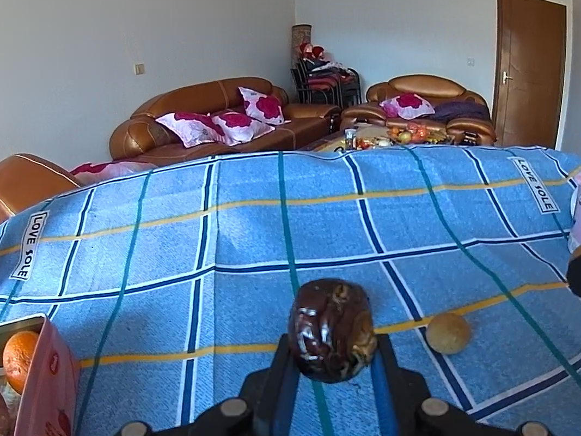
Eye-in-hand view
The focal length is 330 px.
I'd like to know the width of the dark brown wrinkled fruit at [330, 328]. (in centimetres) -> 2.8 cm
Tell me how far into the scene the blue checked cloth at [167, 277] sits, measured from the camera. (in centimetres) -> 25.5 cm
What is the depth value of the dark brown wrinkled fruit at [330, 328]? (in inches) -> 4.1 in
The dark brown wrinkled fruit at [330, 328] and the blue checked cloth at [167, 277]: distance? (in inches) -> 8.1 in
